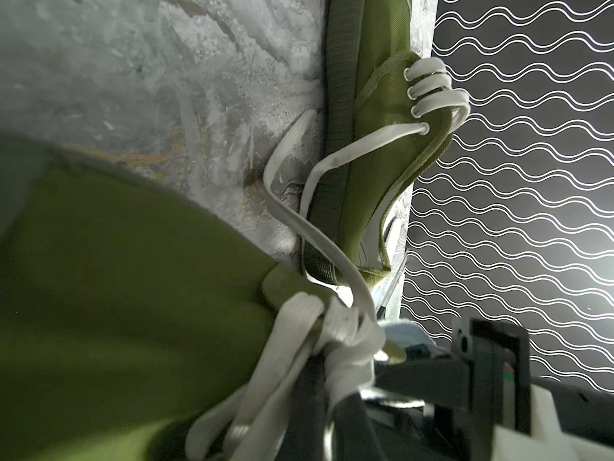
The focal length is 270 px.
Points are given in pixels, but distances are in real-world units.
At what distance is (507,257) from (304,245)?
0.589 m

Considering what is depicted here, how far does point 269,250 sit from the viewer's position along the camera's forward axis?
0.195 m

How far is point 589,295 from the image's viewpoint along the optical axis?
0.528 metres

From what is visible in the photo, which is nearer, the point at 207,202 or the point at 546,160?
the point at 207,202

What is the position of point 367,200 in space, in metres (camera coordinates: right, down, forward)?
(0.044, -0.021, 0.191)

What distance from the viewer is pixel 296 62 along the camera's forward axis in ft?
0.570

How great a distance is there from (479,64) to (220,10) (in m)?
0.559

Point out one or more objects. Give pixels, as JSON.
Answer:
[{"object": "blurred green mass", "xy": [94, 284]}]

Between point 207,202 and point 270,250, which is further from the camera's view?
point 270,250

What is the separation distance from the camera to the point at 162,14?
106 mm

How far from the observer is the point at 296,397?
0.262 feet

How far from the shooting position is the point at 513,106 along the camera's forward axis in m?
0.482

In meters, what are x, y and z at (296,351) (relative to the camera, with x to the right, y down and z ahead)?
(-0.003, 0.037, 0.092)

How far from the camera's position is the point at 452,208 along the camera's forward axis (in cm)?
61.5

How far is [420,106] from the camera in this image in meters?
0.169

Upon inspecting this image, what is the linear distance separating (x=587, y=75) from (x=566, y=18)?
95 mm

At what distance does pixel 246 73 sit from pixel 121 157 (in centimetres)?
7.3

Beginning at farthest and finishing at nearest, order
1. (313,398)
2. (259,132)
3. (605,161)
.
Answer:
(605,161)
(259,132)
(313,398)
